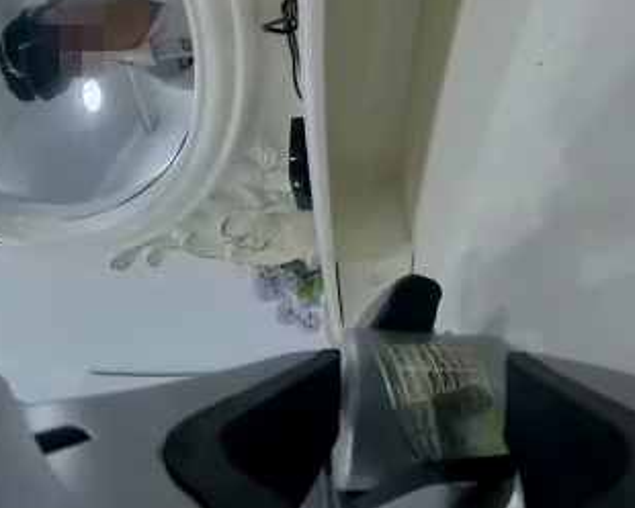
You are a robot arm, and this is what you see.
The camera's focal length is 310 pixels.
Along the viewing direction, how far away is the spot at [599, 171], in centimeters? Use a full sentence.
Relative to the camera, the spot at [599, 171] sits at a depth of 7.1 centimeters.
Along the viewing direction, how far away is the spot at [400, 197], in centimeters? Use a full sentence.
Relative to the camera, the spot at [400, 197] sits at a depth of 35.2 centimeters.
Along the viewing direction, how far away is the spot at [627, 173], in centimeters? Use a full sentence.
Relative to the camera, the spot at [627, 173] sits at a depth of 6.0 centimeters.
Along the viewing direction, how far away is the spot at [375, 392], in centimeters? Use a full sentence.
Relative to the camera, the spot at [375, 392] sits at a depth of 10.3 centimeters.
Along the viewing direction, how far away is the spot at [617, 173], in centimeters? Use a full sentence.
Relative to the camera, the spot at [617, 173] sits at a depth of 6.3 centimeters.
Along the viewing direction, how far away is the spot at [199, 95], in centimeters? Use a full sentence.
Relative to the camera, the spot at [199, 95] sits at a depth of 27.1 centimeters.
